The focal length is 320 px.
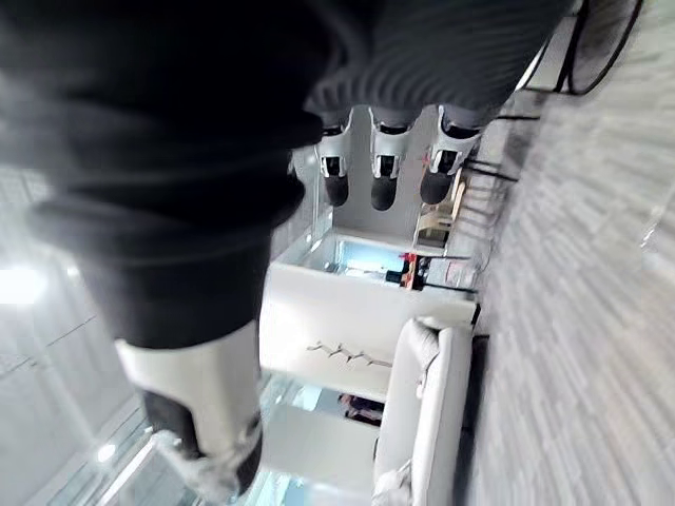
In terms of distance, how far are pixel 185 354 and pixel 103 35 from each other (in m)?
0.06

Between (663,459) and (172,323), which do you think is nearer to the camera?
(172,323)

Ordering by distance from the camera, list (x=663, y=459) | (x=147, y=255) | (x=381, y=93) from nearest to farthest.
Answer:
(x=147, y=255), (x=381, y=93), (x=663, y=459)

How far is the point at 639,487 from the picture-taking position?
16.5 centimetres

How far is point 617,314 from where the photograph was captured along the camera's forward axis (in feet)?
0.66

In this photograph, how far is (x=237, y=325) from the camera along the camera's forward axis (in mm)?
75

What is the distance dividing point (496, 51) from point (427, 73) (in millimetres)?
14

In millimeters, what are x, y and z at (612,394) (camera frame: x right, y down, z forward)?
(174, 79, 194)

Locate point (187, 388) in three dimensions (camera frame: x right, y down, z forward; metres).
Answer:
(-0.033, 0.029, 0.075)

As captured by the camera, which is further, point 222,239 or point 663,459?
point 663,459

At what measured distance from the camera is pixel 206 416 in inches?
3.16

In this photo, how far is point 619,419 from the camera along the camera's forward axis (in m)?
0.19

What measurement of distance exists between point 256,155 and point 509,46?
5.8 cm

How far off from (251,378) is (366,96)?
3.10 inches

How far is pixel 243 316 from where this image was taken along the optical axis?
75mm

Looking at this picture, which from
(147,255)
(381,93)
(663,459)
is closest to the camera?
(147,255)

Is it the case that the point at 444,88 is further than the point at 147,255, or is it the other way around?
the point at 444,88

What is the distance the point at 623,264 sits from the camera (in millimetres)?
201

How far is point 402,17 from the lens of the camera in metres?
0.06

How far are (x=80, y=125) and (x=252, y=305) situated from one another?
46 millimetres

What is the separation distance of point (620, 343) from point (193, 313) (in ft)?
0.81

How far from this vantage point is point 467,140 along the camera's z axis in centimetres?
12.2

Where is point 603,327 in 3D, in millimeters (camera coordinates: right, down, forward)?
(182, 41, 210)
